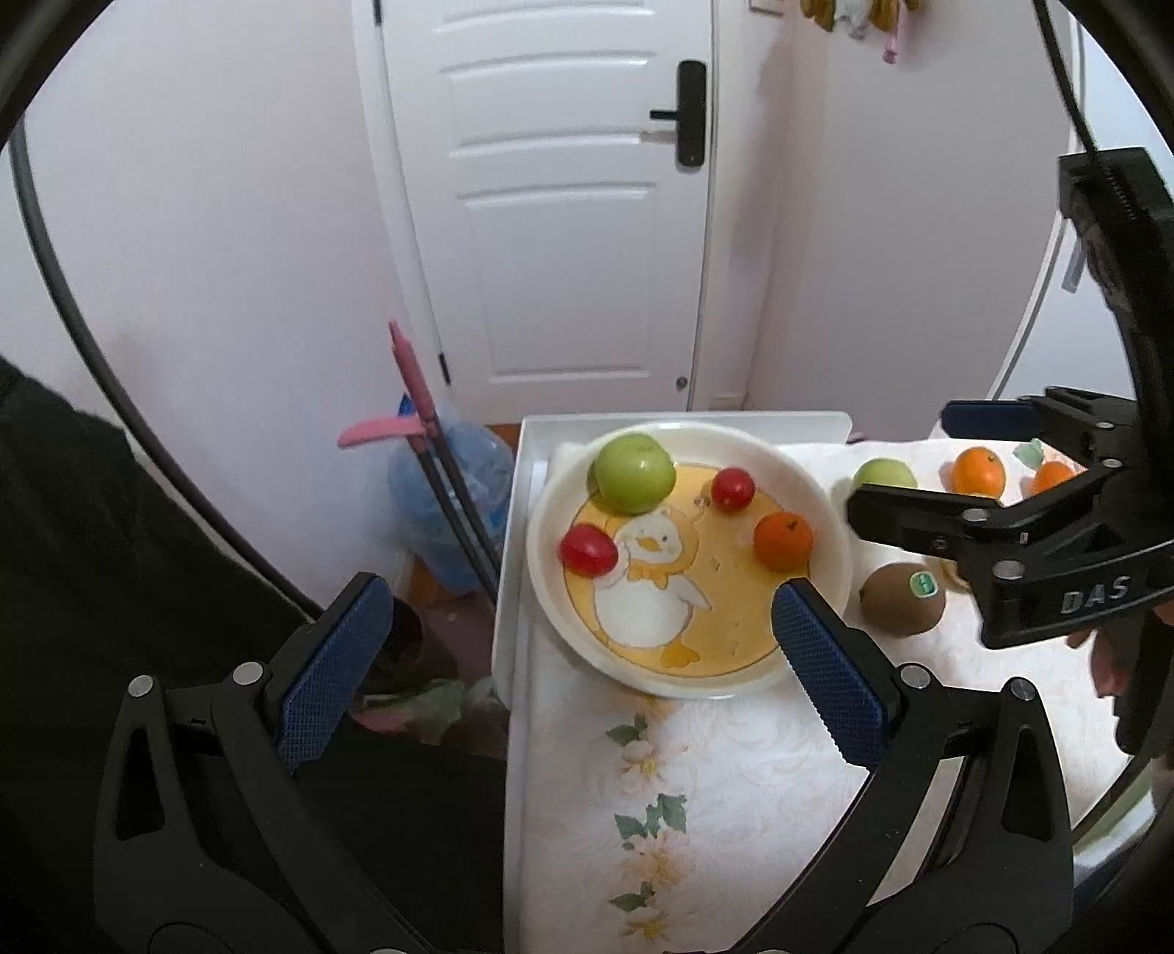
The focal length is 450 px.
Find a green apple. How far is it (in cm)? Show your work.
Location: (633, 468)
Edge pixels: (604, 445), (661, 501)
Apparent size = √((661 - 604)² + (501 - 445)²) = 80 px
True size ≈ 5.0 cm
Distance from the camera = focal length · true size / apparent size = 450 · 5.0 / 80 = 28.1 cm
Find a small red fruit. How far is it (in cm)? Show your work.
Location: (588, 551)
Edge pixels: (566, 534), (610, 570)
Apparent size = √((610 - 566)² + (570 - 534)²) = 57 px
True size ≈ 3.4 cm
Distance from the camera = focal length · true size / apparent size = 450 · 3.4 / 57 = 26.8 cm
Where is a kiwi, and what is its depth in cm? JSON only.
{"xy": [902, 597], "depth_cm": 21.4}
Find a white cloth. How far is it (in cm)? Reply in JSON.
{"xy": [756, 783], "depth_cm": 17.8}
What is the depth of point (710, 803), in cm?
17.3
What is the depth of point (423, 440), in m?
0.470
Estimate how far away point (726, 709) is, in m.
0.212
